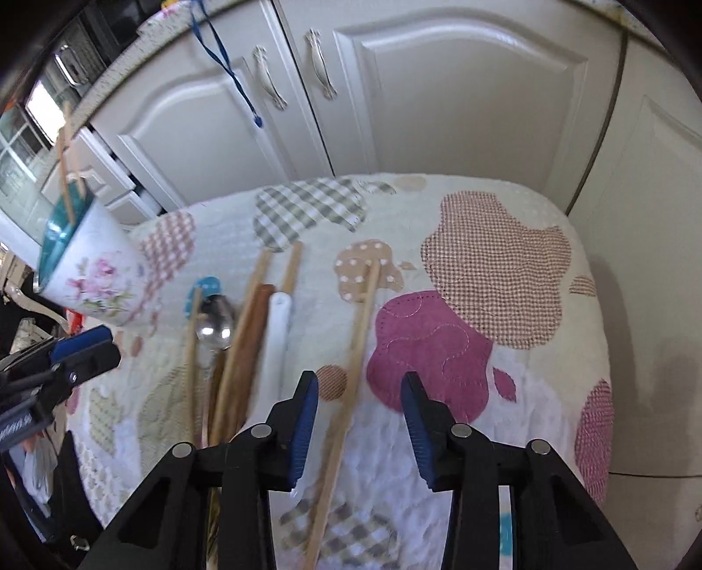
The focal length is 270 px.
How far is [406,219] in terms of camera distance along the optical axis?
0.19 meters

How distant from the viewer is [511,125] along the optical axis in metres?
0.27

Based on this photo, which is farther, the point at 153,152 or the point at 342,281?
the point at 153,152

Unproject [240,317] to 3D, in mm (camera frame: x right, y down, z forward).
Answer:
(-82, 4, 183)

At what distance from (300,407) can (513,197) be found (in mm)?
223

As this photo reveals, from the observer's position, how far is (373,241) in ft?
0.63

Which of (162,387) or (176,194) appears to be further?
(176,194)

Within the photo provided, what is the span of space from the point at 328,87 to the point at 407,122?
4.70 inches

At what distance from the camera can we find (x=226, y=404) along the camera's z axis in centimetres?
15.5

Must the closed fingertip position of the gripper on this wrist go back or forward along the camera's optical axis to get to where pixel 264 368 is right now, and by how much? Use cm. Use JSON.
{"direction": "forward", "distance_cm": 3.5}

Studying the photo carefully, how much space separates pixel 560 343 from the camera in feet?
0.44

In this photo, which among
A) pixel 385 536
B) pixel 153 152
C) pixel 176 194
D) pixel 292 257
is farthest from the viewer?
pixel 176 194

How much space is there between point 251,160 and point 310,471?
462 millimetres

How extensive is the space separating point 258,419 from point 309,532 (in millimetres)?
79

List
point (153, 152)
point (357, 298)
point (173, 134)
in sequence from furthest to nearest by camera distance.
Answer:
point (153, 152)
point (173, 134)
point (357, 298)

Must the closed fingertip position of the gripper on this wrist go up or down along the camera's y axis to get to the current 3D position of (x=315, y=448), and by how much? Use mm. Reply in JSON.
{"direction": "down", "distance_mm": 43}

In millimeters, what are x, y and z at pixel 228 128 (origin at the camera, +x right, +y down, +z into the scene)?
(-199, -291, 323)

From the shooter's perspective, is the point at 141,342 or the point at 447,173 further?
the point at 447,173

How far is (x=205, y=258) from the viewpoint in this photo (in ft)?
0.73

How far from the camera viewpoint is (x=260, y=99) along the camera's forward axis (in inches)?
10.93

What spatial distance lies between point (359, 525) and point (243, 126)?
48.9cm

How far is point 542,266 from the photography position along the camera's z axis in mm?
158

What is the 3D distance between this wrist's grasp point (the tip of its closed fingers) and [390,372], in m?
0.03

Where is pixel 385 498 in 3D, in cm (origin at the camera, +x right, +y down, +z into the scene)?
(1.8, 10.3, 12.2)

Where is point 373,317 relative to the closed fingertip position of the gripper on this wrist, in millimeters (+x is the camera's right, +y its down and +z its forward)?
(11, -33, 39)

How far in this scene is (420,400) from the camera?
98 millimetres

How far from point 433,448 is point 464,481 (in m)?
0.02
